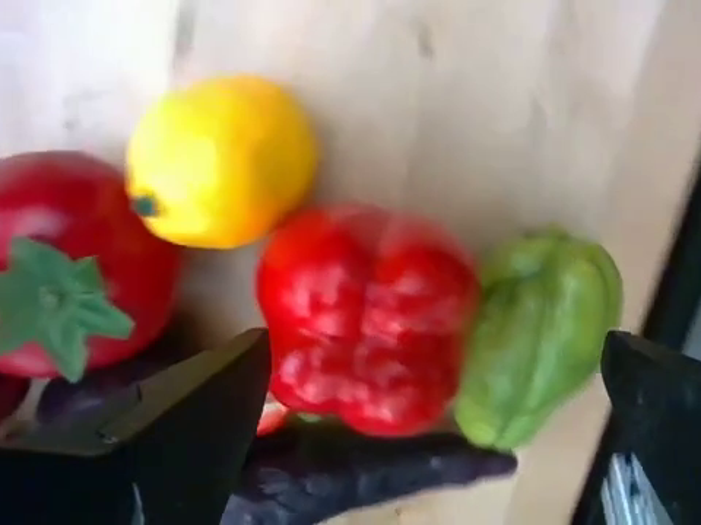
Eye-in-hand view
If the image were flipped so that left becomes right, which side of the round yellow lemon @ x=219, y=158 would the green stalk @ x=38, y=279 be on, left or right?
right
To make 'the lumpy red bell pepper @ x=364, y=339 is ___ the camera than the dark purple vegetable @ x=374, y=464' true, which would you put in the blank, farther from or closer to?
closer to
Does `assert z(the dark purple vegetable @ x=374, y=464) >= z(the round yellow lemon @ x=219, y=158)` pass, with z the distance along the camera's optical axis?
yes
To get the pale green pepper @ x=539, y=336 closer to the gripper, should someone slide it left or right in the camera image?
left
If the arm swaps the places of the round yellow lemon @ x=219, y=158 and the green stalk @ x=38, y=279, which way does the green stalk @ x=38, y=279 travel in the image, left or right?
right
In standard pixel coordinates, does the dark purple vegetable @ x=374, y=464 have a smaller x-coordinate than the pale green pepper @ x=539, y=336?
yes
